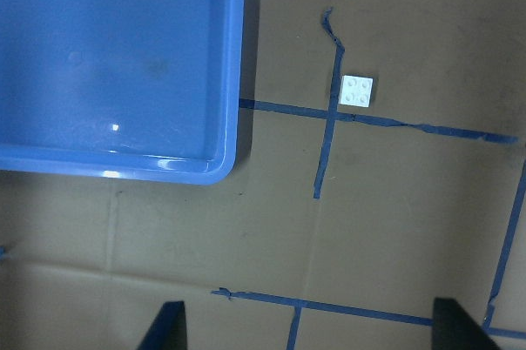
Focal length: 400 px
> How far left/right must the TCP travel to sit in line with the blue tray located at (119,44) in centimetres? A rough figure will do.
left 20 centimetres
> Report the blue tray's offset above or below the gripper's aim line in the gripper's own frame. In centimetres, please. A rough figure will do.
up 17 centimetres
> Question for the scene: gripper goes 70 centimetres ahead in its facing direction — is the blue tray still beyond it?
no
